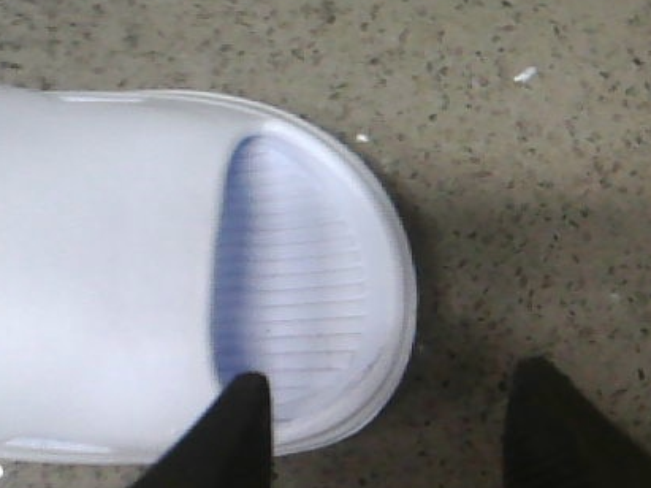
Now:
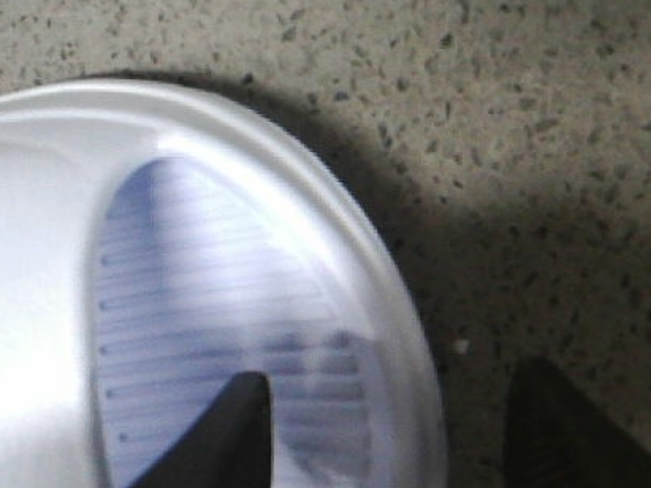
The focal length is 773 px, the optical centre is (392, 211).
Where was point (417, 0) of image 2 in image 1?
[418, 91]
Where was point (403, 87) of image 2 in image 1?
[401, 139]
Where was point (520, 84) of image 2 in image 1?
[471, 148]
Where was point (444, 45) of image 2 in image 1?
[430, 119]
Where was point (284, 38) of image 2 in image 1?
[331, 97]
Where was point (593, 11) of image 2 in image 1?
[518, 118]
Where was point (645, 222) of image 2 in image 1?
[535, 238]
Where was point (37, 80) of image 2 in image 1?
[153, 90]
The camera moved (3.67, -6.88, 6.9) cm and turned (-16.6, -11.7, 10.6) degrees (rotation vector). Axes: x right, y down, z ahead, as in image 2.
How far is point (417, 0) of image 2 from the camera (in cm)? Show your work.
In image 1: (418, 91)
Lens distortion: small
Without the rotation = (418, 91) rotated by (16.6, 11.7, -10.6) degrees = (542, -182)
Parallax in y = -182 - 0 = -182 px
Pixels from centre = -182 - 211 = -393 px
Depth = (focal length * move down - pixels from centre * move ahead) / parallax = (773 * (-6.88) - (-393) * 6.9) / (-182) = (-5318.24 - (-2711.7)) / (-182) = -2606.54 / (-182) = 14.3 cm
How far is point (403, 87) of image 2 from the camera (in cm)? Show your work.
In image 1: (401, 139)
Lens distortion: small
Without the rotation = (401, 139) rotated by (16.6, 11.7, -10.6) degrees = (531, -120)
Parallax in y = -120 - 87 = -207 px
Pixels from centre = -120 - 211 = -331 px
Depth = (focal length * move down - pixels from centre * move ahead) / parallax = (773 * (-6.88) - (-331) * 6.9) / (-207) = (-5318.24 - (-2283.9)) / (-207) = -3034.34 / (-207) = 14.7 cm
